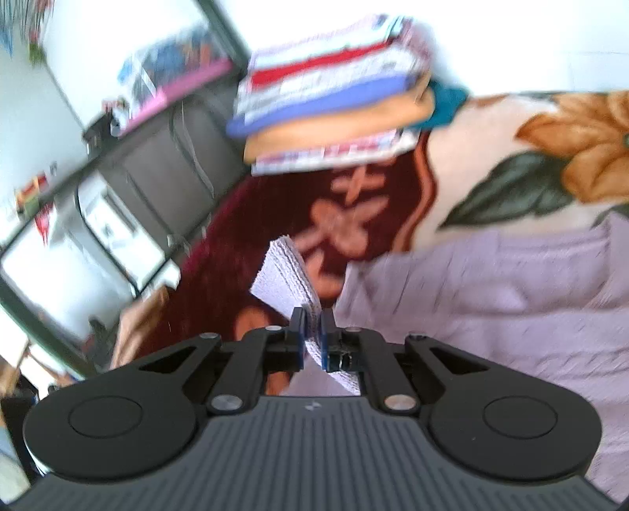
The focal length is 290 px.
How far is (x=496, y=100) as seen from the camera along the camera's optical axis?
1.675 feet

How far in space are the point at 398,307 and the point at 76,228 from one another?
5.421ft

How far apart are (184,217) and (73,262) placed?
4.294ft

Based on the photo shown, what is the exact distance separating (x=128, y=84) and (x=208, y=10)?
1.106ft

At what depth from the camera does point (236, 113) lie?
667 mm

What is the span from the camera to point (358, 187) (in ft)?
1.781

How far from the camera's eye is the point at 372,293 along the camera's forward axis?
32.2cm

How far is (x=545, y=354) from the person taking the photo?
17.2cm

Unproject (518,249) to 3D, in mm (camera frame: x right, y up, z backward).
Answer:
(225, -3, -268)

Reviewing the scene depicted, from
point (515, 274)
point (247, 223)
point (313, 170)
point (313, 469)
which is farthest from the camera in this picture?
point (313, 170)

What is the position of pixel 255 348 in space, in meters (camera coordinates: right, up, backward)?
(-0.018, -0.030, -0.082)

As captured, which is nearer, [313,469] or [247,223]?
[313,469]

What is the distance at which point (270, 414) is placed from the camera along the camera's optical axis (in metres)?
0.052

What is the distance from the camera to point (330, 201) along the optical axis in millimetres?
544

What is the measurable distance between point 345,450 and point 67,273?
1944mm

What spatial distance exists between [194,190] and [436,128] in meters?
0.571

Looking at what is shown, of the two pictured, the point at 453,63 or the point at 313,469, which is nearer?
the point at 313,469

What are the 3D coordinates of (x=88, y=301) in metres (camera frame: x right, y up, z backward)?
(-1.403, -0.341, -1.398)

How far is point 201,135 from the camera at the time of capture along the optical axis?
68.2cm

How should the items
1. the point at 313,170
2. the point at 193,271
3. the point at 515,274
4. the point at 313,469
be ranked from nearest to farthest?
the point at 313,469, the point at 515,274, the point at 193,271, the point at 313,170

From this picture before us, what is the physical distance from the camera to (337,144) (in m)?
0.603

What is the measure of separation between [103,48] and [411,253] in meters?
1.551

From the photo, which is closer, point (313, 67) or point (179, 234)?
point (313, 67)
